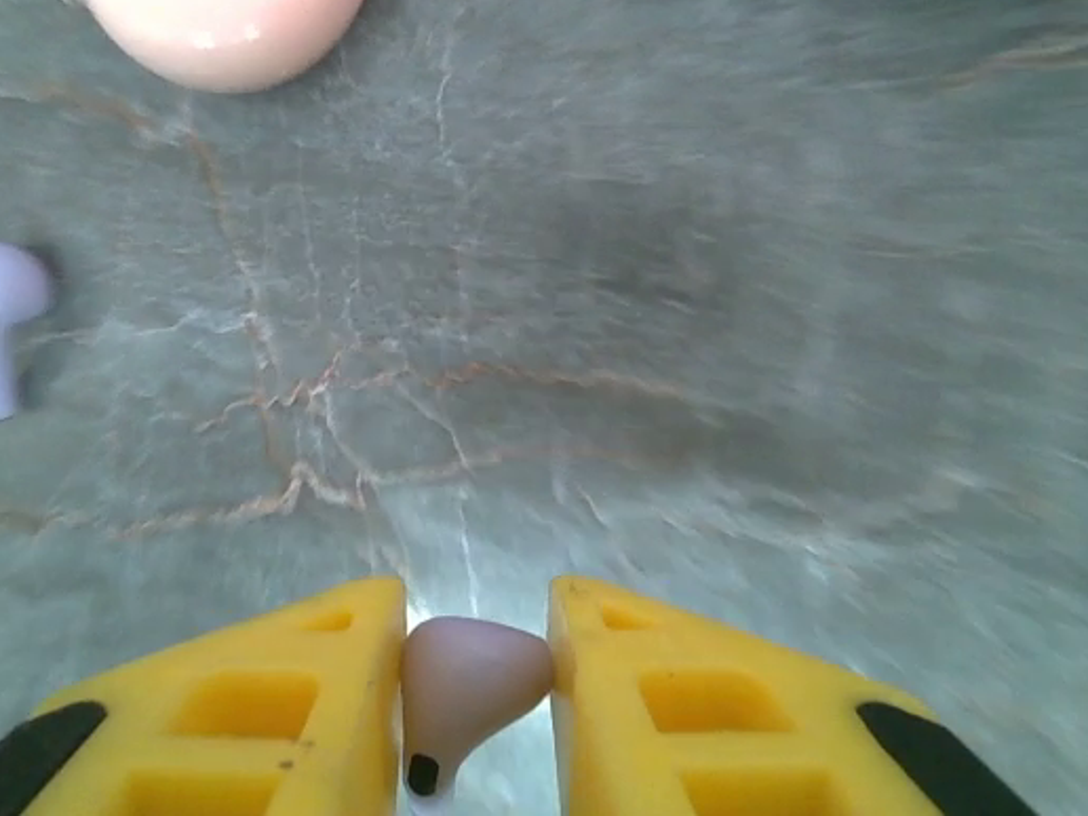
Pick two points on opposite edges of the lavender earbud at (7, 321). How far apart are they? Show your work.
Actual span ≈ 3.3 cm
Opposite edges: (7, 243), (7, 418)
Apparent span = 418 − 243 = 175 px
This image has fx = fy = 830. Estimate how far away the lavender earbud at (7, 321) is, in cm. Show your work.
Distance = focal length × actual span / apparent span = 830 × 3.3 / 175 = 15.7 cm
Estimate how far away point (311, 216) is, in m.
0.143
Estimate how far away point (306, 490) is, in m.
0.146
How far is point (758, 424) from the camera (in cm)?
13.0
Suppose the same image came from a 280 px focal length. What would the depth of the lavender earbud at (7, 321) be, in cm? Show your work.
Distance = focal length × actual span / apparent span = 280 × 3.3 / 175 = 5.3 cm
